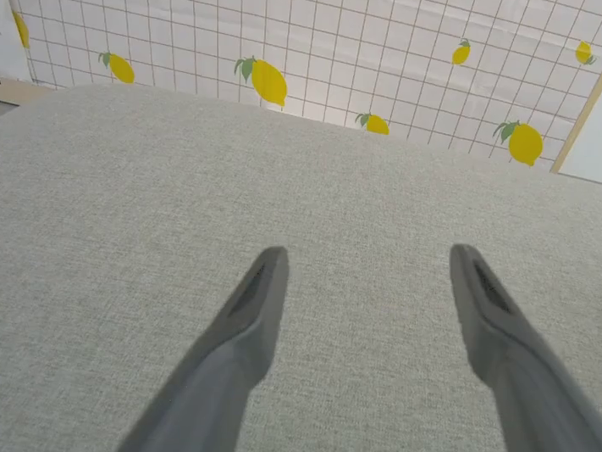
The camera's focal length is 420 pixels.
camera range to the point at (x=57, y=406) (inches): 7.2
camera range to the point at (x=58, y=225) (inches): 10.9
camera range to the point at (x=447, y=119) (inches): 35.7
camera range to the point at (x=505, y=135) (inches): 35.2
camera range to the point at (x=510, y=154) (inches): 35.9
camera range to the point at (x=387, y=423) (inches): 7.4
